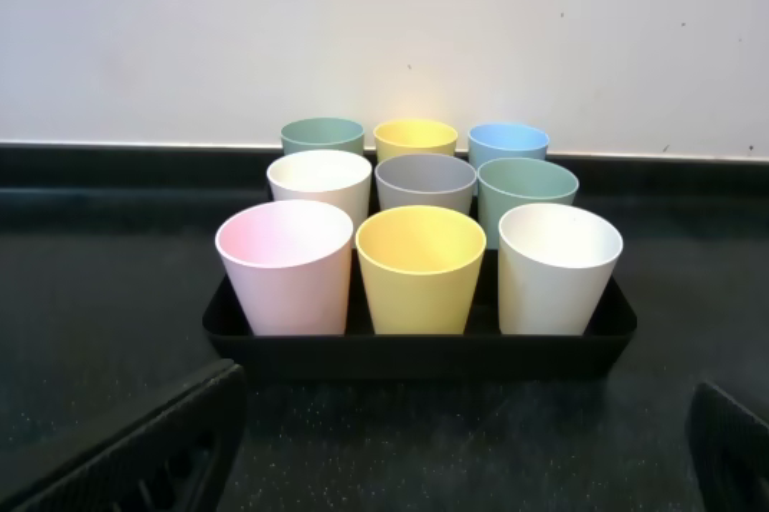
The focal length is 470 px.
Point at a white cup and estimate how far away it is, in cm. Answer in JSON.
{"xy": [560, 251], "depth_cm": 31.1}
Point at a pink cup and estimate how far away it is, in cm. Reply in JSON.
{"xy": [283, 241], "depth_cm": 29.6}
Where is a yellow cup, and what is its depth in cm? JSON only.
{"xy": [419, 241], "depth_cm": 30.0}
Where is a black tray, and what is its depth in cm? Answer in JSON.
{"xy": [484, 354], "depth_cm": 27.7}
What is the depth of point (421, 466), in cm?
24.3
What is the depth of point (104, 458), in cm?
6.5
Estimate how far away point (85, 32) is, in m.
0.42
